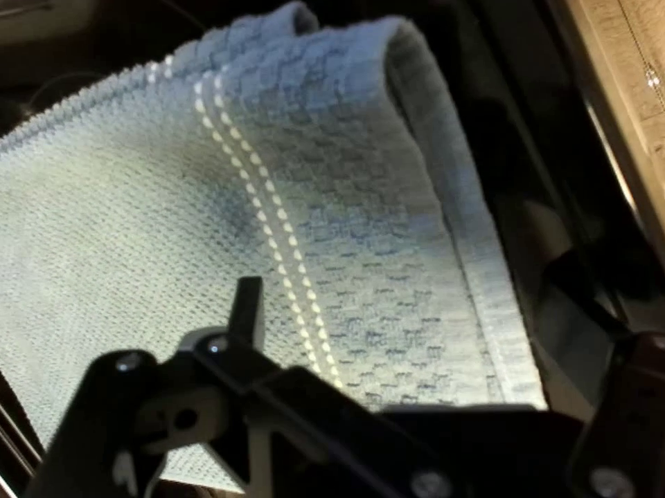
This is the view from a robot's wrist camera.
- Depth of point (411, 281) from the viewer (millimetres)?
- Along the camera's viewing axis, point (411, 281) is 167 mm out.
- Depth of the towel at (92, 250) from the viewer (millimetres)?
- Along the camera's viewing axis, the towel at (92, 250) is 240 mm out.
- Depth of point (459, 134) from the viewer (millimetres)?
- Along the camera's viewing axis, point (459, 134) is 146 mm out.
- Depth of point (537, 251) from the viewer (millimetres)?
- Along the camera's viewing axis, point (537, 251) is 160 mm out.
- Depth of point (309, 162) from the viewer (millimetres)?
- Along the camera's viewing axis, point (309, 162) is 157 mm out.
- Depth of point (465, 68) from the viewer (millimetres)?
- Along the camera's viewing axis, point (465, 68) is 145 mm out.
